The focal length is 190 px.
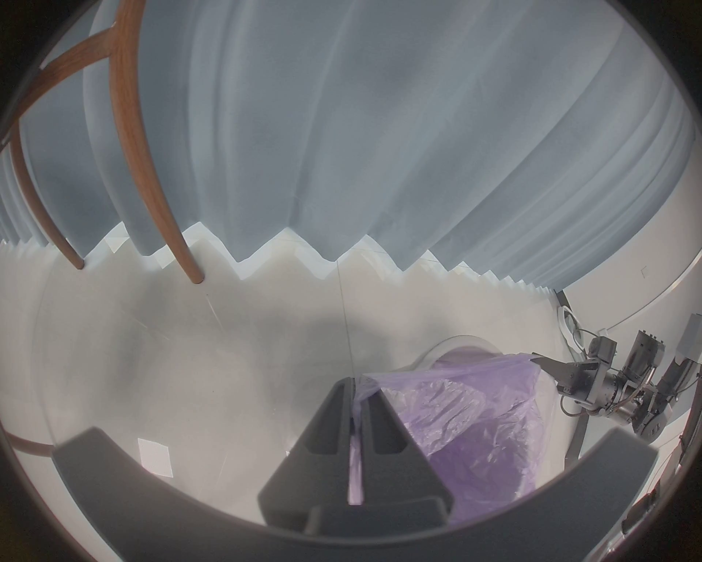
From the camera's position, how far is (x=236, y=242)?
29.1cm

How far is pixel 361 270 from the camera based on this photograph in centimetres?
49.4

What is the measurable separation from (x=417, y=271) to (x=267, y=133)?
1.776 feet

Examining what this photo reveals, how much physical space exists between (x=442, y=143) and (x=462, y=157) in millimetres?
42

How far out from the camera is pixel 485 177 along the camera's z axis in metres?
0.25

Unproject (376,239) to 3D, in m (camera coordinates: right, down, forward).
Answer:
(0.065, -0.109, 0.482)

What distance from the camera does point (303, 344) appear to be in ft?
1.12

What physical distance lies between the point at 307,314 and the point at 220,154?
306 mm

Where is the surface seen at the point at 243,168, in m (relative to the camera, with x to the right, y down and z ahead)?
(-0.140, -0.148, 0.206)

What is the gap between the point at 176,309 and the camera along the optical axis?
0.893 ft

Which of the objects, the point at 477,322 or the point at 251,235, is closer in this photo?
the point at 251,235

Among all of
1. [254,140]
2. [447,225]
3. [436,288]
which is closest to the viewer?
[254,140]

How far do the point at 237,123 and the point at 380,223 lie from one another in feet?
1.14

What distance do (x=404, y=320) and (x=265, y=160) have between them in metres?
0.45

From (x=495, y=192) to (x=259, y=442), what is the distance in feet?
2.30

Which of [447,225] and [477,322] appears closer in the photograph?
[447,225]

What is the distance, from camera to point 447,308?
0.57 metres

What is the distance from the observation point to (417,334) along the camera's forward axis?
0.47 m

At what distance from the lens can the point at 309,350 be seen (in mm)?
340

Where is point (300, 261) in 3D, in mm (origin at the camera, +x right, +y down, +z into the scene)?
(-116, -48, 431)

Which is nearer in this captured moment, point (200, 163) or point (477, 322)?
point (200, 163)

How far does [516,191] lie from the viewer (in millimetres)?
339

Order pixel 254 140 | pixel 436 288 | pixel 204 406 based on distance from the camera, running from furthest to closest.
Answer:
pixel 436 288, pixel 204 406, pixel 254 140
